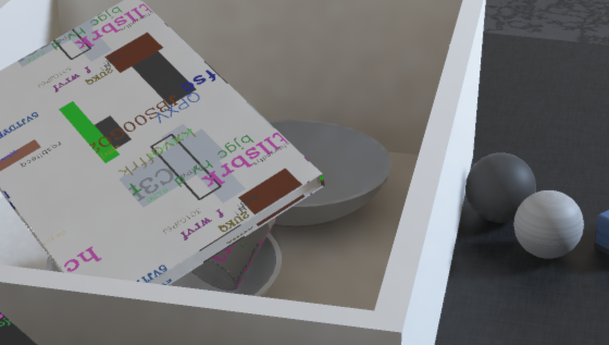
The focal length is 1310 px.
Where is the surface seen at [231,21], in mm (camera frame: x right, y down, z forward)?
(-49, -101, 875)

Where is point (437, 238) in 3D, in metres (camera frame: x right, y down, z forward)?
(0.064, 0.032, 0.636)

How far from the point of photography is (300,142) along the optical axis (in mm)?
867

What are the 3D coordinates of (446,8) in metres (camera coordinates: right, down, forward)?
(0.090, -0.104, 0.842)

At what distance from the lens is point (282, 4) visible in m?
0.86

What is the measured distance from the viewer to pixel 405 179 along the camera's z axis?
86.0cm

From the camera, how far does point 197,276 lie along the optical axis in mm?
741

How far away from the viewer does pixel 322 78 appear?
0.88m

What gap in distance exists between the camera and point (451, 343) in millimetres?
698

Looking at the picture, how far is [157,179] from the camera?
2.057 feet

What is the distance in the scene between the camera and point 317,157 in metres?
0.86

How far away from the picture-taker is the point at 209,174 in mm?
623
